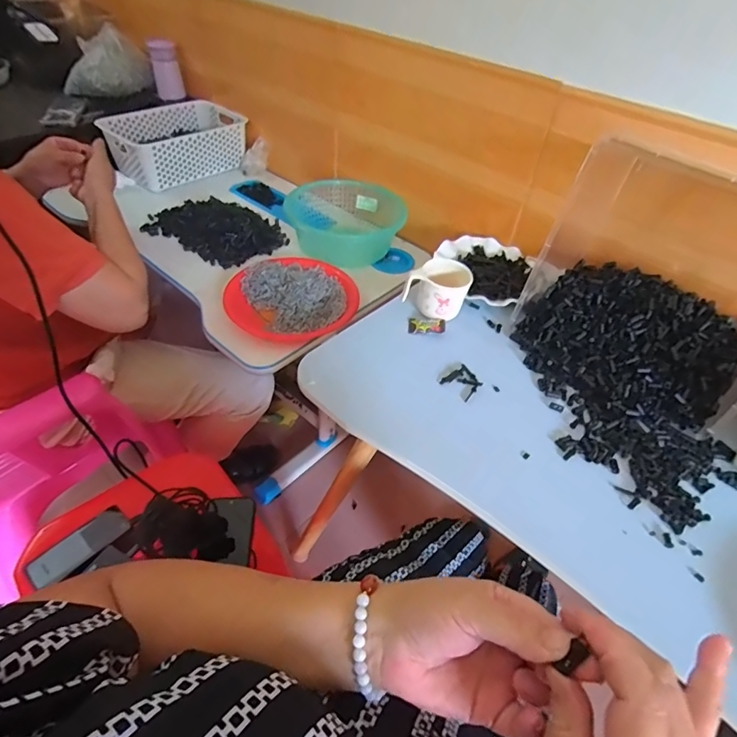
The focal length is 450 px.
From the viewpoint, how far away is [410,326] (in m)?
0.69

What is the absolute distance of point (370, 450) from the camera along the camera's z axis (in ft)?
2.59

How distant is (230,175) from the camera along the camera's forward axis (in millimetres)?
1206

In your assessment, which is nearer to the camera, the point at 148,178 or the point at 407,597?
the point at 407,597

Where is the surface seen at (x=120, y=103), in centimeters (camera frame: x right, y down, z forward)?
(-70.6, -75.4, 128.7)

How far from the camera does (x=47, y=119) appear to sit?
1.08 metres

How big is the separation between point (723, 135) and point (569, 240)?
8.86 inches

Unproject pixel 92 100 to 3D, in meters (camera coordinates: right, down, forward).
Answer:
(-0.745, -0.724, 1.223)

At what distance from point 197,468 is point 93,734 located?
703 millimetres

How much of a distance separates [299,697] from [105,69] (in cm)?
149.8

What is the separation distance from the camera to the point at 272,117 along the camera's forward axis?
3.699 feet

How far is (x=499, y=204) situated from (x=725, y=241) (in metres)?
0.36

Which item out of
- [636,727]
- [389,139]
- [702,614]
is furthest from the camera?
[389,139]

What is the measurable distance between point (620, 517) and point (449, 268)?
0.41 m

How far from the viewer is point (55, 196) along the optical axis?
110.5 cm

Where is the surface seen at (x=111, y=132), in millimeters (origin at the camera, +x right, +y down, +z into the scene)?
(-639, -587, 1125)

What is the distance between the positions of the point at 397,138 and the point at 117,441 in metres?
0.85

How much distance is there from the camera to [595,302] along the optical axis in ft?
2.24

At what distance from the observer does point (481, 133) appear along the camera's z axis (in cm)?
80.8

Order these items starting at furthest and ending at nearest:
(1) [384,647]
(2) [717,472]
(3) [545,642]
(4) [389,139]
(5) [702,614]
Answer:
(4) [389,139] → (2) [717,472] → (5) [702,614] → (1) [384,647] → (3) [545,642]

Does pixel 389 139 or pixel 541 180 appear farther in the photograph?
pixel 389 139

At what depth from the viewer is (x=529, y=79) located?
2.218ft

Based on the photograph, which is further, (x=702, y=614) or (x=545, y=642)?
(x=702, y=614)
